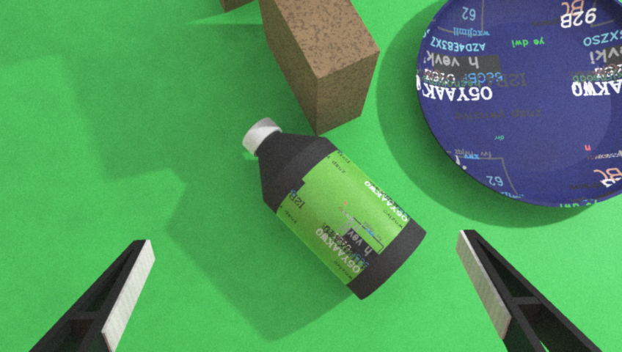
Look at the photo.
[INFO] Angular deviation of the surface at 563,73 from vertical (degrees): 90
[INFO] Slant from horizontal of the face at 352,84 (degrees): 90
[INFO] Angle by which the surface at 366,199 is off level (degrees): 26
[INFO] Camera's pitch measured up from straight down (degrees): 14
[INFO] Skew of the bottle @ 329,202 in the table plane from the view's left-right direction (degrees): 45
